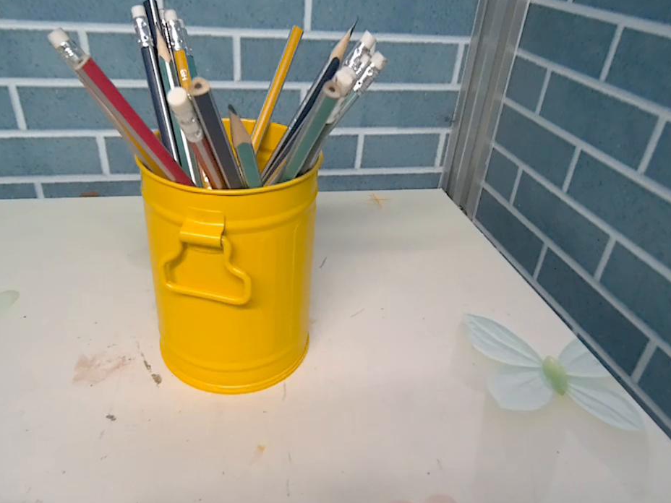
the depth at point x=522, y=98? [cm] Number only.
47.3
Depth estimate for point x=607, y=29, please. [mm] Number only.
384
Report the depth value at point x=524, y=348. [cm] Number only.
33.7
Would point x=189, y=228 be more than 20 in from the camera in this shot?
nope
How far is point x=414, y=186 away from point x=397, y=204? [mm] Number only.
68
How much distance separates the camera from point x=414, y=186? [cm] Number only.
55.6
